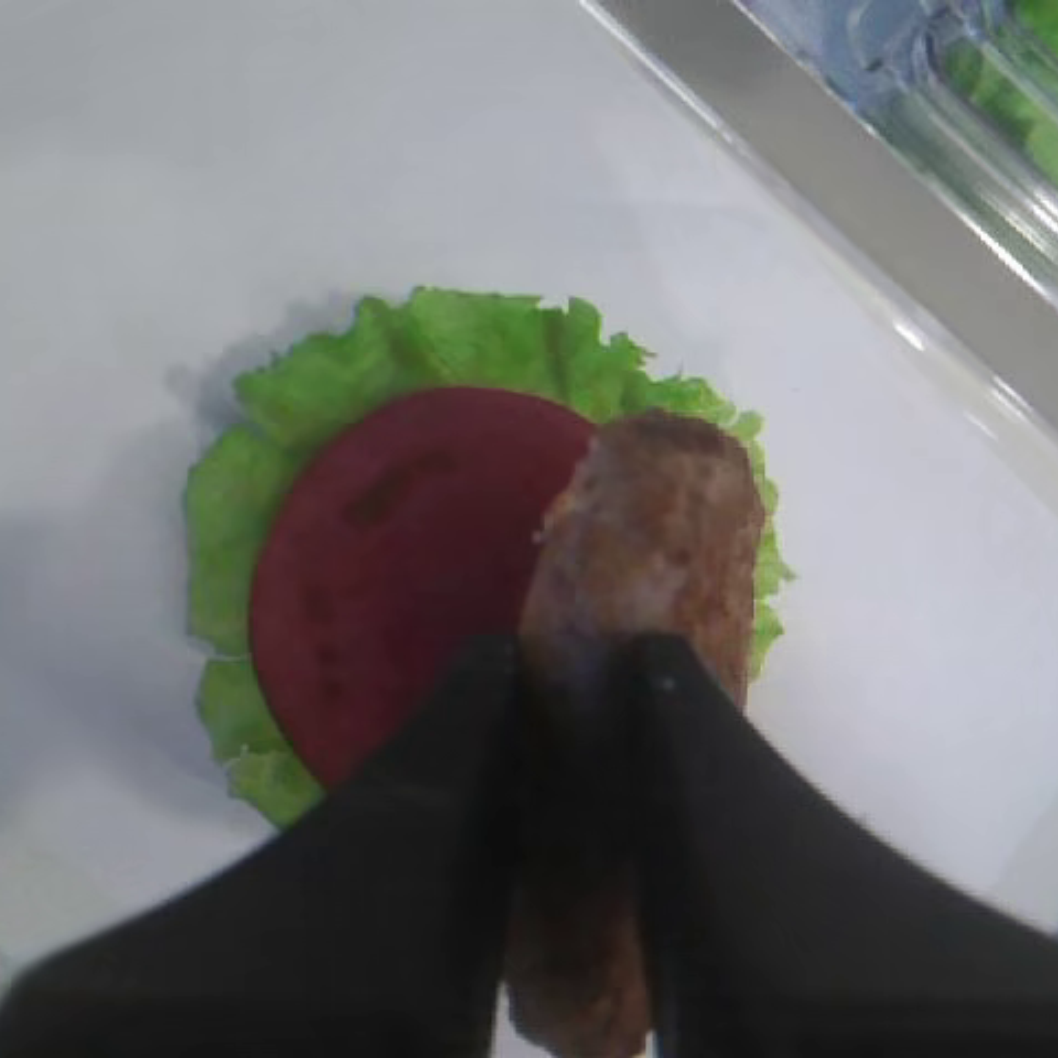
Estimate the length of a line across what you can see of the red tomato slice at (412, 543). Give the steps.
Actual size ≈ 7.4 cm
Opposite edges: (258, 678), (565, 410)
Apparent size = √((565 - 258)² + (678 - 410)²) = 408 px
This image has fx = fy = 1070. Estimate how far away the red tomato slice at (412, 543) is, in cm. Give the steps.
Depth = focal length × actual size / apparent size = 1070 × 7.4 / 408 = 19.4 cm
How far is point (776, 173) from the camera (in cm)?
24.8
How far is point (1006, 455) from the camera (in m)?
0.262
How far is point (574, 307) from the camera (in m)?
0.207
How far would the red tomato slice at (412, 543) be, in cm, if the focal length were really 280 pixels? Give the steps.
Depth = focal length × actual size / apparent size = 280 × 7.4 / 408 = 5.1 cm
